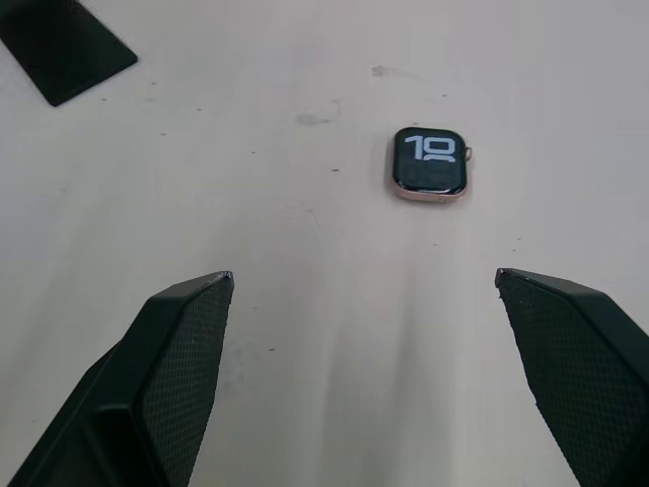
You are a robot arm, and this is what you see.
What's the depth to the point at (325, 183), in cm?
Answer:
Approximately 18.9 centimetres.
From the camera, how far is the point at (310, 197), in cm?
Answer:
Approximately 18.5 centimetres.
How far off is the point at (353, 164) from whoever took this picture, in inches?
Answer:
Approximately 7.6 inches.
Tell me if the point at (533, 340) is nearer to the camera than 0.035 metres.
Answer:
No.
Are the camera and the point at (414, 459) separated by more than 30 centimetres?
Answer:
No.
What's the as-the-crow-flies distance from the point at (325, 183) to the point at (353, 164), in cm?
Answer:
Approximately 1.7 centimetres.
